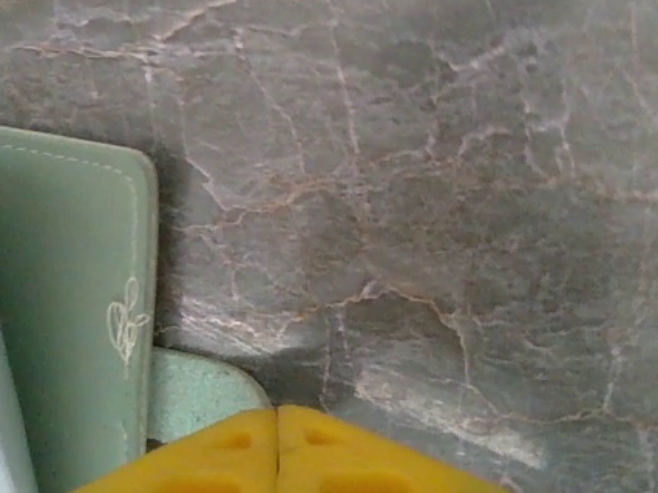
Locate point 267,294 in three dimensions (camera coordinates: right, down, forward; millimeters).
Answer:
(-12, 9, 116)

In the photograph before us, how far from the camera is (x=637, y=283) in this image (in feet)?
0.335

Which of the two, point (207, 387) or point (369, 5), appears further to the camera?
point (207, 387)

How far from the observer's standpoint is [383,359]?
0.377 ft

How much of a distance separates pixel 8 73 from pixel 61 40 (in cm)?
1.4

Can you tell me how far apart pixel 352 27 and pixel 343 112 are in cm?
1.4

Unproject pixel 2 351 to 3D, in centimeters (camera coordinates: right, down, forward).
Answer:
(-6.7, 2.2, 12.0)

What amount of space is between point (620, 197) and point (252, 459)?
69 mm

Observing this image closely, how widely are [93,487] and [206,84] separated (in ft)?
0.225

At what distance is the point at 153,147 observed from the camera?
112 mm

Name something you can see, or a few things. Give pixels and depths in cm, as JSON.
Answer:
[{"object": "card holder", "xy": [70, 251], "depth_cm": 11.7}]

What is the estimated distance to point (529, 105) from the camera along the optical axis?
97 mm

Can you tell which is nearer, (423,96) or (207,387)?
(423,96)

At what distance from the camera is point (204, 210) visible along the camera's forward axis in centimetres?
11.3

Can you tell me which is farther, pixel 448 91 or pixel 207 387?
pixel 207 387

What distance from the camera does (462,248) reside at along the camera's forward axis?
106mm

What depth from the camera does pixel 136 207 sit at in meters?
0.111

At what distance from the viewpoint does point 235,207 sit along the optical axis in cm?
11.2
